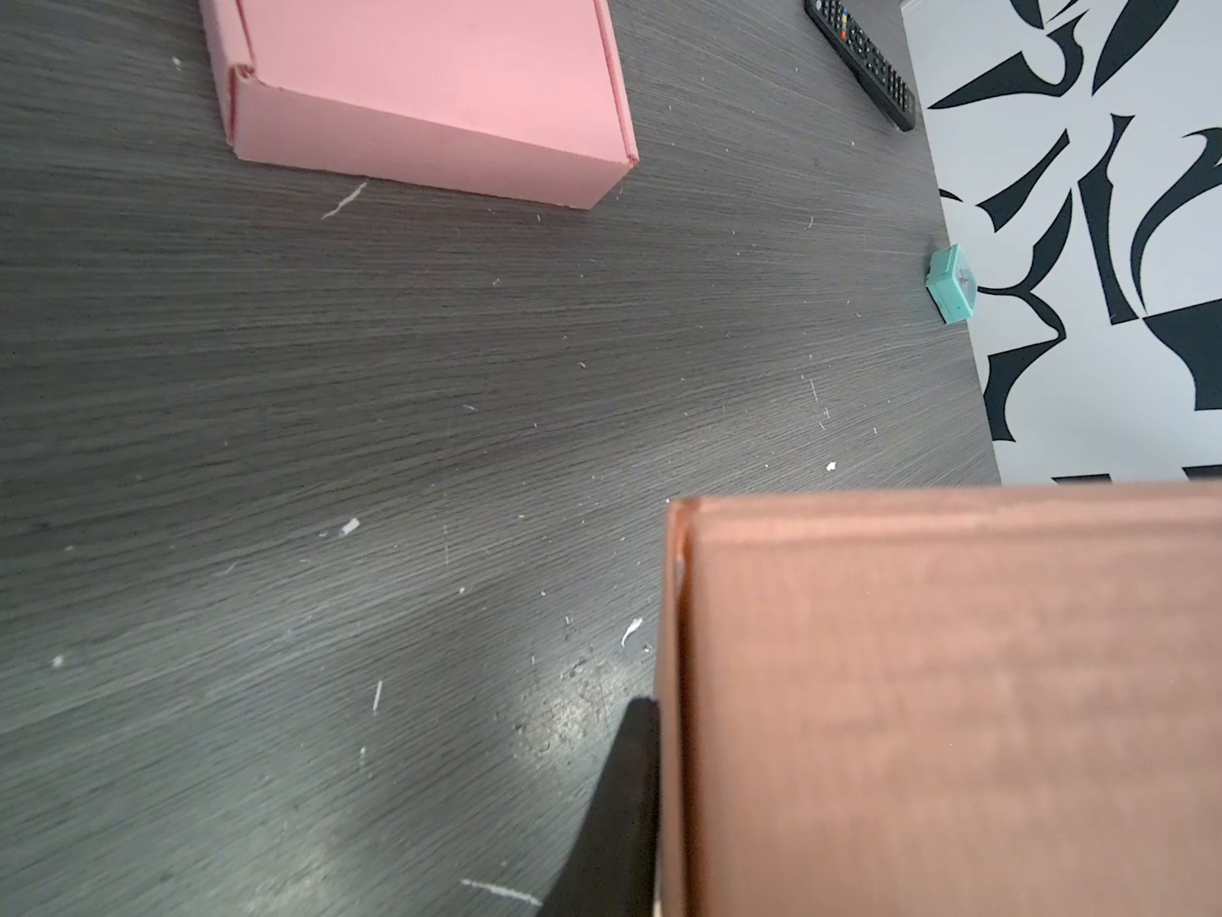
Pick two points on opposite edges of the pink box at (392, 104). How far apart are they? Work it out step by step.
Physical span: about 15.5 cm
Endpoints: (220, 104), (627, 104)
Span in pixels = 627 - 220 = 407 px
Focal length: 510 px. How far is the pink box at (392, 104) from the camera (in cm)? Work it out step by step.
Depth = focal length * physical span / span in pixels = 510 * 15.5 / 407 = 19.4 cm
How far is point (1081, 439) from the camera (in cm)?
64.1
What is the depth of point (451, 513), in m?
0.208
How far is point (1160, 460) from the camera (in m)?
0.591
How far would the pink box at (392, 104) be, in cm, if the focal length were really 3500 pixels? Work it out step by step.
Depth = focal length * physical span / span in pixels = 3500 * 15.5 / 407 = 133.3 cm
